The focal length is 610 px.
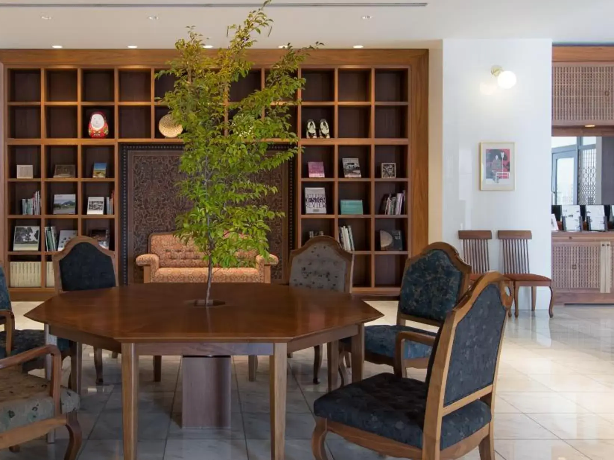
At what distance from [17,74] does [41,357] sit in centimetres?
500

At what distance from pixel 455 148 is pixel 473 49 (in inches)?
45.9

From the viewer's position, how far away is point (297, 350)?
9.63ft

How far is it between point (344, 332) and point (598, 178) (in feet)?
21.5

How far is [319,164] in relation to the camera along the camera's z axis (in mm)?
8102

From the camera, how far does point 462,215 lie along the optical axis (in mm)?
7535

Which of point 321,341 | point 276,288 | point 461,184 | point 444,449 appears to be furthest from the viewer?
point 461,184

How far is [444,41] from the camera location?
738 cm

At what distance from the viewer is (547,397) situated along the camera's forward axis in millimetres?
4481

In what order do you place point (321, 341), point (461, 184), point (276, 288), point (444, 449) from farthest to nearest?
point (461, 184) > point (276, 288) > point (321, 341) > point (444, 449)

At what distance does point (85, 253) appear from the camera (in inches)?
172

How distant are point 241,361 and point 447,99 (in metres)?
4.10

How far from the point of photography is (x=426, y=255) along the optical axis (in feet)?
13.6

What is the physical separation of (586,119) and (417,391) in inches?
246

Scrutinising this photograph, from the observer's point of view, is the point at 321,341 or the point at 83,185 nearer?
the point at 321,341

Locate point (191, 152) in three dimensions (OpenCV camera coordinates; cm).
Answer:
(-65, -43, 335)

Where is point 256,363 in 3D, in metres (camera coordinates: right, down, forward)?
(-0.40, 1.01, 4.69)

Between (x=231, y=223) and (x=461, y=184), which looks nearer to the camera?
(x=231, y=223)

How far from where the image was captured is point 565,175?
349 inches

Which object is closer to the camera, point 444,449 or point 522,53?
point 444,449

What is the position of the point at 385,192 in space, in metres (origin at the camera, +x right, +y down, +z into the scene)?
(0.99, -0.50, 8.30)

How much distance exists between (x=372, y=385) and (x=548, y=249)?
17.5ft

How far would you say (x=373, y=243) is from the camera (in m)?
8.01
